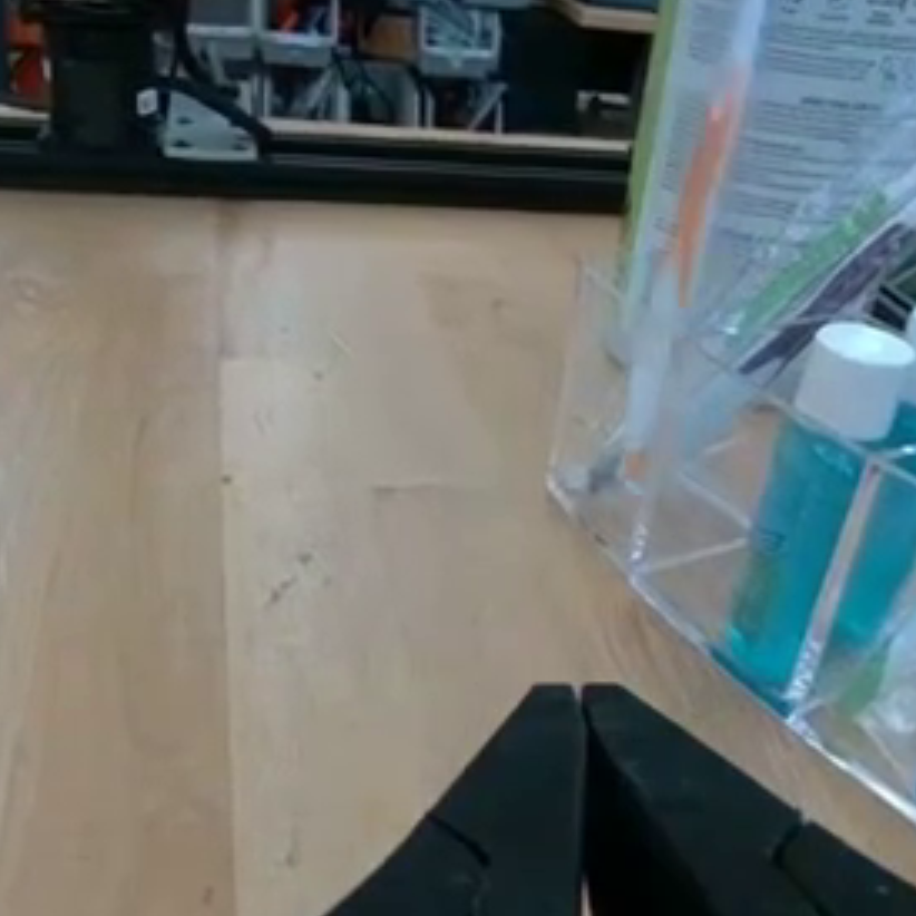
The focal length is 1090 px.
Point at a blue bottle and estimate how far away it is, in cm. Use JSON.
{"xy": [860, 356], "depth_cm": 24.3}
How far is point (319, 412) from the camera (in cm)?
40.2
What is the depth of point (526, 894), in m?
0.064
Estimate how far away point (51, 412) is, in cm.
38.1
